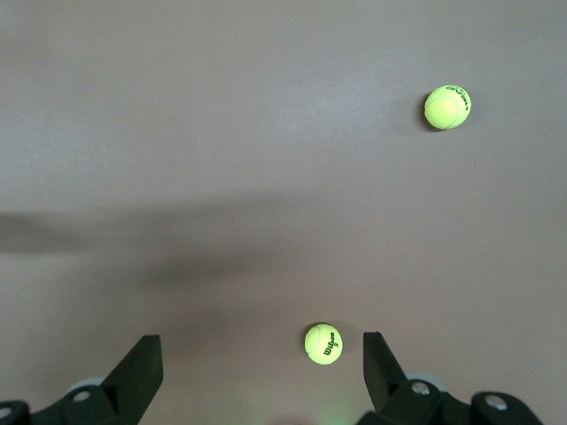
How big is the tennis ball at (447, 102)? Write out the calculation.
True size ≈ 6.6 cm
Edge pixels: (447, 85), (447, 128)
Apparent size = 128 - 85 = 43 px
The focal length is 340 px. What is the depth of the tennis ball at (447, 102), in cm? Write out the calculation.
Depth = focal length · true size / apparent size = 340 · 6.6 / 43 = 52.2 cm
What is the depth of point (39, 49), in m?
0.561
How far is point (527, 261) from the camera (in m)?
0.623
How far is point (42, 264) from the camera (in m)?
0.631
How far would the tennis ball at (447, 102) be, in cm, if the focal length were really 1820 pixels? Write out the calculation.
Depth = focal length · true size / apparent size = 1820 · 6.6 / 43 = 279.3 cm
